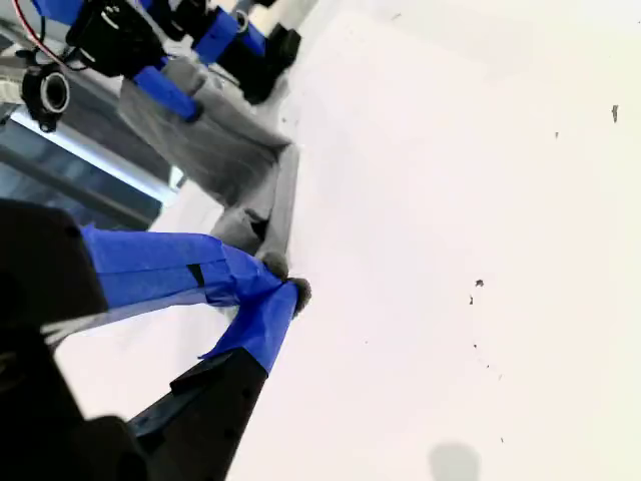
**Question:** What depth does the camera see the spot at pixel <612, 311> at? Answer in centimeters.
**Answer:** 16.2

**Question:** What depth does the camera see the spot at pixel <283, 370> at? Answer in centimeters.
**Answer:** 28.6

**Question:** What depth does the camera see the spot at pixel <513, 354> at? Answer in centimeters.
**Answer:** 18.1

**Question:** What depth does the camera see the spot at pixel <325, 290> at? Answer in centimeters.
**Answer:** 29.8

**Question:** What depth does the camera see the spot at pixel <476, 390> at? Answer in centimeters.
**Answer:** 18.5

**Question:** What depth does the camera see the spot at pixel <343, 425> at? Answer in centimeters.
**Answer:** 22.7

